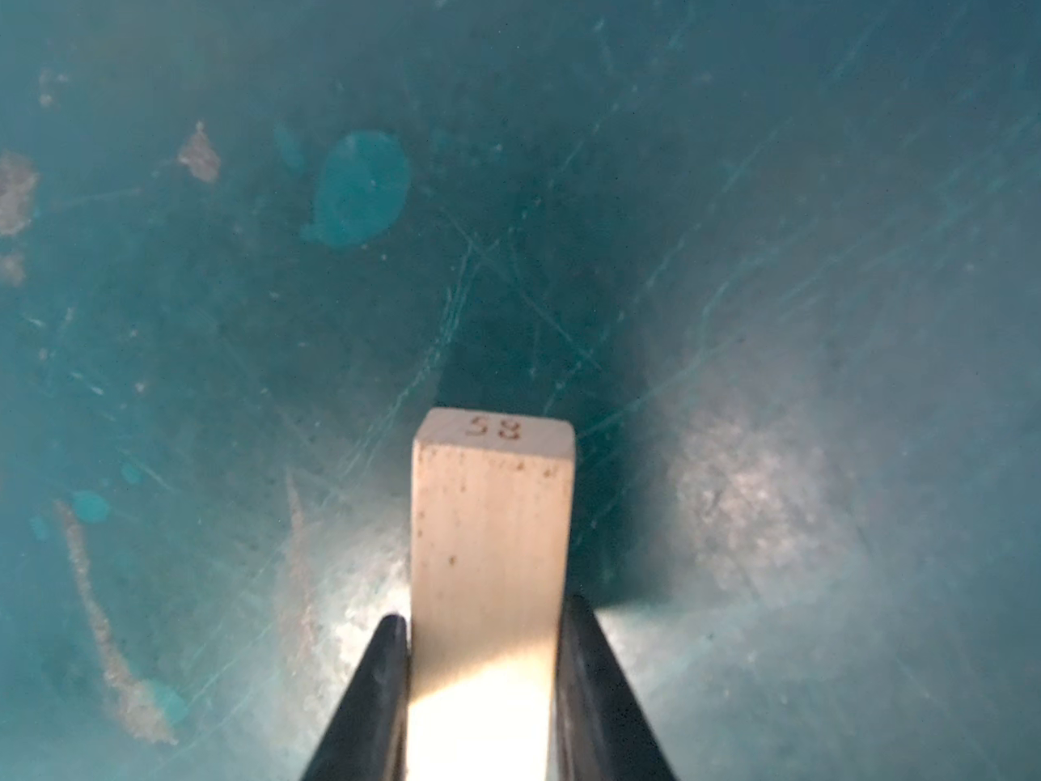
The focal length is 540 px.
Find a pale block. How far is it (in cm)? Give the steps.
Location: (490, 464)
Edge pixels: (410, 626), (557, 639)
Apparent size = √((557 − 410)² + (639 − 626)²) = 148 px
True size ≈ 2.3 cm
Distance from the camera = focal length × true size / apparent size = 540 × 2.3 / 148 = 8.4 cm
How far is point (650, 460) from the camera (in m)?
0.093
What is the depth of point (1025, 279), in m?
0.079
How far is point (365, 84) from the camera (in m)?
0.087
